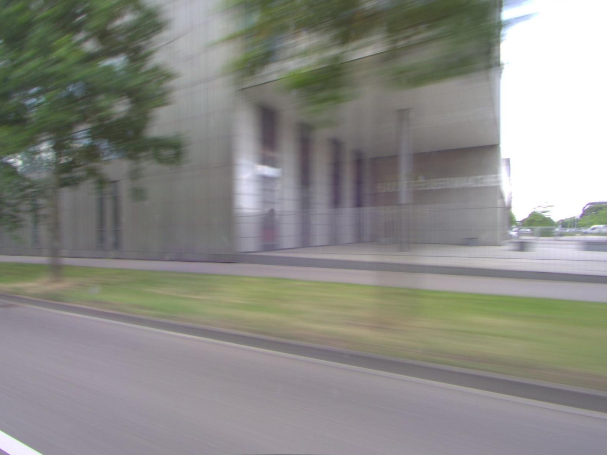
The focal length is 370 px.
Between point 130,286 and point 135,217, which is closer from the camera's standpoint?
point 130,286

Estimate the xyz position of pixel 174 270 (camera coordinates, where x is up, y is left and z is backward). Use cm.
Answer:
(-153, 481, -1356)

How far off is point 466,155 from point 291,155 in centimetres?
1532

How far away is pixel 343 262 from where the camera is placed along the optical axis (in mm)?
13450

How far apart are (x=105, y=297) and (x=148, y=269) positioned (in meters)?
5.62

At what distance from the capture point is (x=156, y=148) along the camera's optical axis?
11593 millimetres

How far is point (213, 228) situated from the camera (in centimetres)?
1644

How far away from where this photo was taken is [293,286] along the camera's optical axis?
9.71 meters

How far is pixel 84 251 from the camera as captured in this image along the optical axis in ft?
69.7

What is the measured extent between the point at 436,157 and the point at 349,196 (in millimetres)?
7920

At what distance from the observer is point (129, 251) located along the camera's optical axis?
756 inches

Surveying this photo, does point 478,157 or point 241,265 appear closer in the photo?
point 241,265

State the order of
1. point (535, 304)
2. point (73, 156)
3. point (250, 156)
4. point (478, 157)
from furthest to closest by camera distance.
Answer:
point (478, 157) > point (250, 156) > point (73, 156) > point (535, 304)

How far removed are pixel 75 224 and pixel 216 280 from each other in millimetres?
15598

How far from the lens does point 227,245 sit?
16.1 metres

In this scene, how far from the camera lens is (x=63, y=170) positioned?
478 inches

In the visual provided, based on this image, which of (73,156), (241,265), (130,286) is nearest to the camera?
(130,286)

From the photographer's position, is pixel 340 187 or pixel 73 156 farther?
pixel 340 187

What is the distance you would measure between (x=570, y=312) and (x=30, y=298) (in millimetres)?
11157

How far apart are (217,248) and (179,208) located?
9.95ft

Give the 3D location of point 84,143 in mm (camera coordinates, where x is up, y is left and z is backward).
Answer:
(2705, 7357, -12163)

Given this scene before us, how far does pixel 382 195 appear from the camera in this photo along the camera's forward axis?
31.4 m

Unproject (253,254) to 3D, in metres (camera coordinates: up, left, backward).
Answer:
(-1.09, 2.11, -15.39)
